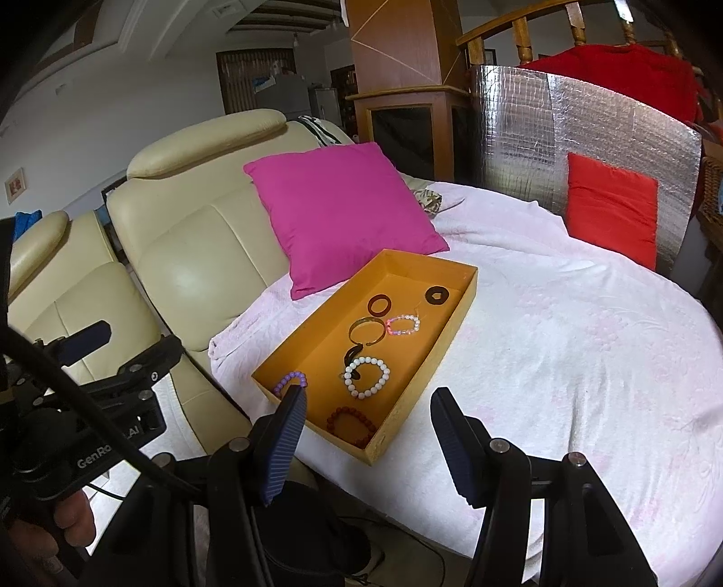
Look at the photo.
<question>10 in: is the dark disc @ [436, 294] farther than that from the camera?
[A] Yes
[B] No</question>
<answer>[A]</answer>
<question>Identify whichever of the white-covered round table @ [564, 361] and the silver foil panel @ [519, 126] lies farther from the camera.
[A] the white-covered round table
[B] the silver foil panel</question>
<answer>[B]</answer>
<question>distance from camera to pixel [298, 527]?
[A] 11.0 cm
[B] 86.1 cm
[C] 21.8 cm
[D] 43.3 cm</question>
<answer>[C]</answer>
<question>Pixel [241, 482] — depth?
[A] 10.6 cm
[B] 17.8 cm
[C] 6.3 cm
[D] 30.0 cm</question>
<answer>[C]</answer>
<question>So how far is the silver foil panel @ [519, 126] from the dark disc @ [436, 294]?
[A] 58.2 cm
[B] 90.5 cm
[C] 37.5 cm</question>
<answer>[B]</answer>
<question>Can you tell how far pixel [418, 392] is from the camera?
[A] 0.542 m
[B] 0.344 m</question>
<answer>[B]</answer>
